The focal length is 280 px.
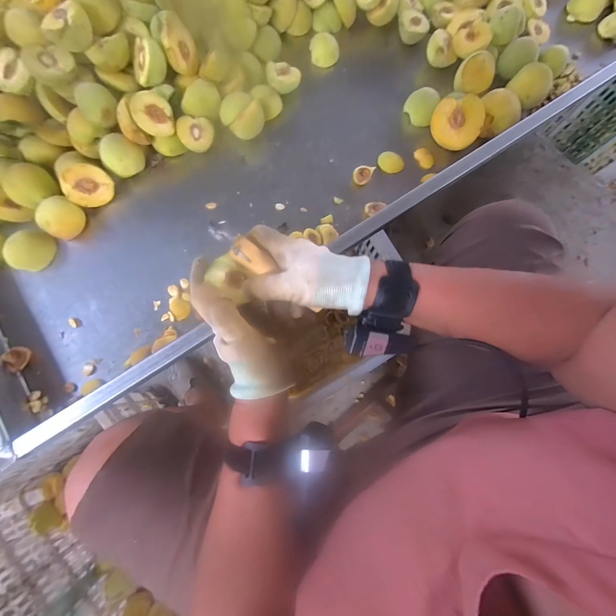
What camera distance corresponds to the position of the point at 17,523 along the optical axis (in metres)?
0.609

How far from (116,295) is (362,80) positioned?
0.575 m

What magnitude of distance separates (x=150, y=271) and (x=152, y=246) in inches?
1.63

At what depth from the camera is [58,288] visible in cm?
42.1

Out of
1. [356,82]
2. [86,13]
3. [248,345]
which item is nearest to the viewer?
[248,345]

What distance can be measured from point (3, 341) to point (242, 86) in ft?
1.784

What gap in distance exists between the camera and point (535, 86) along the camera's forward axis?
463 millimetres

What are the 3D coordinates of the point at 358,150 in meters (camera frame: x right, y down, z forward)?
(0.088, -0.275, 0.488)

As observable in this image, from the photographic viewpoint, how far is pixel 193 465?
1.016 feet

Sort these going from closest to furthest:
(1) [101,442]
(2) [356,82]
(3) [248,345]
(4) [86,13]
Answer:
1. (3) [248,345]
2. (1) [101,442]
3. (4) [86,13]
4. (2) [356,82]

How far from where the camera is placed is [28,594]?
0.539 meters

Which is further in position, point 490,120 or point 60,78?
point 490,120

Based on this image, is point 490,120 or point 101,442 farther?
point 490,120

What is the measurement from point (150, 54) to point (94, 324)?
1.334 feet

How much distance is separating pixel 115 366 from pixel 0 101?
44.7 cm

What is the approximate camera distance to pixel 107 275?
0.431 meters

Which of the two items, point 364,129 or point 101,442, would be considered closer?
point 101,442

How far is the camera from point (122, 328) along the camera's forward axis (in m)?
0.412

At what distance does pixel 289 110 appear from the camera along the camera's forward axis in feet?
1.656

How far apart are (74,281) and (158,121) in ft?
0.908

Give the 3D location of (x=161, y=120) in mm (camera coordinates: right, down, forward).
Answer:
(-225, -288, 429)

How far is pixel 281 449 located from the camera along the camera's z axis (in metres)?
0.266

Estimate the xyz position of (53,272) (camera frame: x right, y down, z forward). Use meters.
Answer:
(-0.391, -0.054, 0.430)
